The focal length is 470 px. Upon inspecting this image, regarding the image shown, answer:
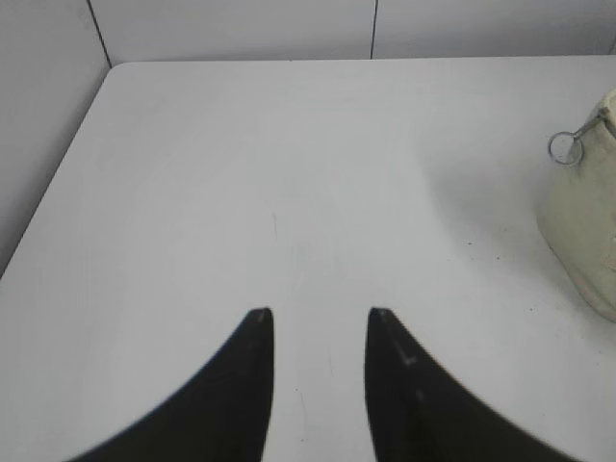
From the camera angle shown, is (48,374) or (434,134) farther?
(434,134)

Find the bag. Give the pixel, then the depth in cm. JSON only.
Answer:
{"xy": [582, 221], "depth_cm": 39.3}

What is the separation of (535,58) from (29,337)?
0.718m

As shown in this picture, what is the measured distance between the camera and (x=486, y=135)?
57.5 cm

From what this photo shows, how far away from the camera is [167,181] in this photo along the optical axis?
1.698 ft

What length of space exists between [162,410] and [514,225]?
18.16 inches

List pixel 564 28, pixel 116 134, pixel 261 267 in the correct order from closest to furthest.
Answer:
pixel 261 267, pixel 116 134, pixel 564 28

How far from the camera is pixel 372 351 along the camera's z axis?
0.107 metres

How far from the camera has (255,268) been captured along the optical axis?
0.437 m

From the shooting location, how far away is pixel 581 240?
398 mm

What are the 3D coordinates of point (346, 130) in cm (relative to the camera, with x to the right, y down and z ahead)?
(4.8, -10.4, 58.2)

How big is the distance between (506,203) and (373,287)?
0.182m

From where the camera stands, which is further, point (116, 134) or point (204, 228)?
point (116, 134)

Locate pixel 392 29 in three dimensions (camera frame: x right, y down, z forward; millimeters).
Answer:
(123, -273, 698)

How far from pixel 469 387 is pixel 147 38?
1.981 ft

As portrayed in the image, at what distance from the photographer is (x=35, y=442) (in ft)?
1.092

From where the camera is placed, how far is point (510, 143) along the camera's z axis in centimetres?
56.3

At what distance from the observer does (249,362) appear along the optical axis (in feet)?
0.293
